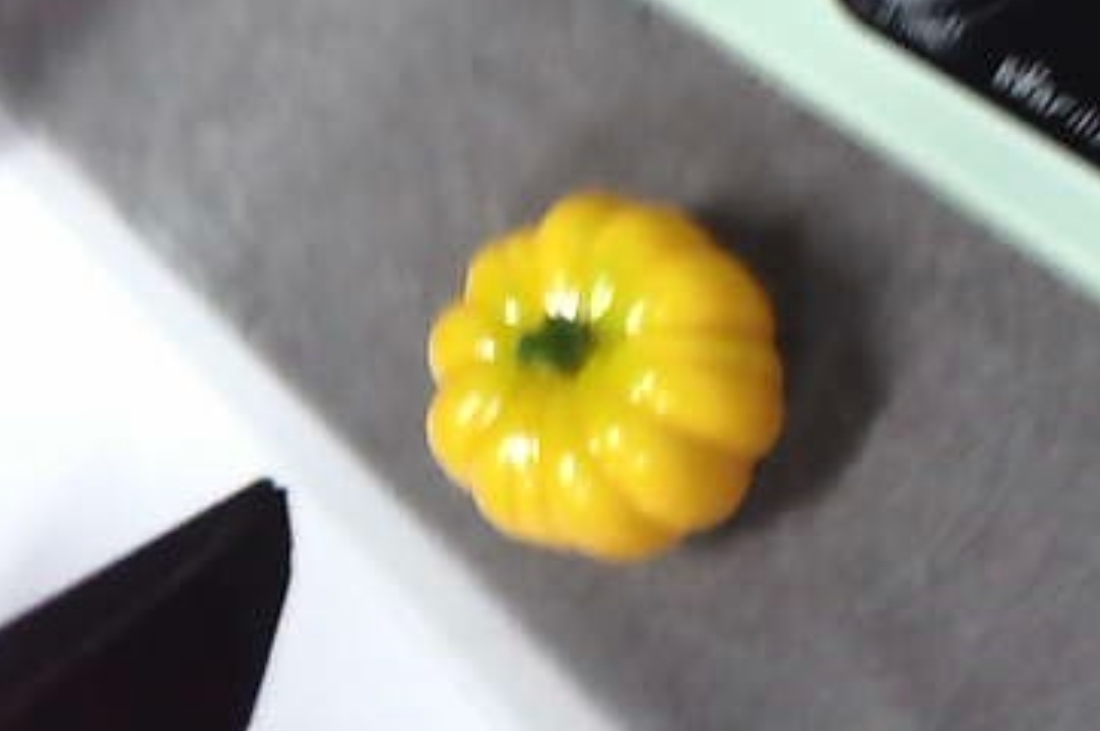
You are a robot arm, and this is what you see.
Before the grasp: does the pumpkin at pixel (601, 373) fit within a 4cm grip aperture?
No
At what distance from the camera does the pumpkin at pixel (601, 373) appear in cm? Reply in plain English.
29.3cm or so.
